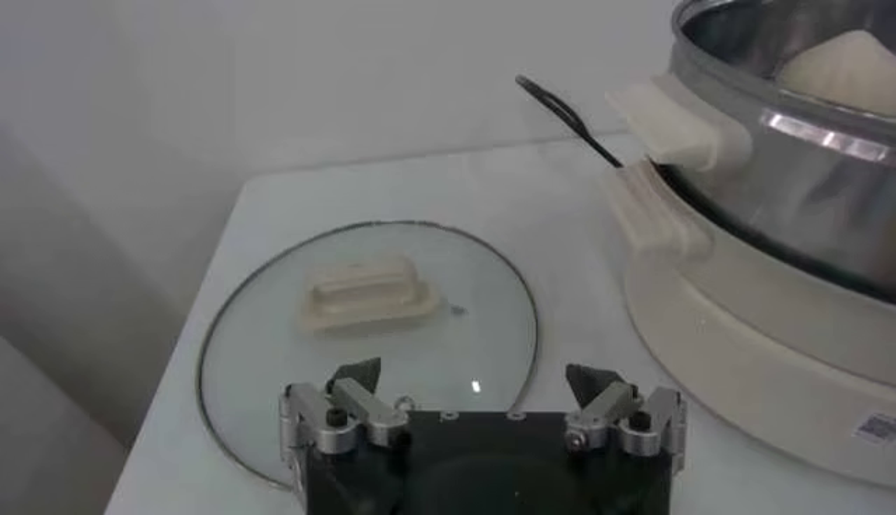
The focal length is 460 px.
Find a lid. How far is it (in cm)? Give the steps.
Location: (399, 291)
Edge pixels: (198, 396), (525, 284)
Size in the image = sqrt((525 - 198)**2 + (396 - 284)**2) = 346 px
Actual size ~ 28.4 cm
Distance = focal length * actual size / size in the image = 460 * 28.4 / 346 = 37.8 cm
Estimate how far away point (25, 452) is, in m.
0.543
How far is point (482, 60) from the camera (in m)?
0.541
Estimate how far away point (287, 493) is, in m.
0.296
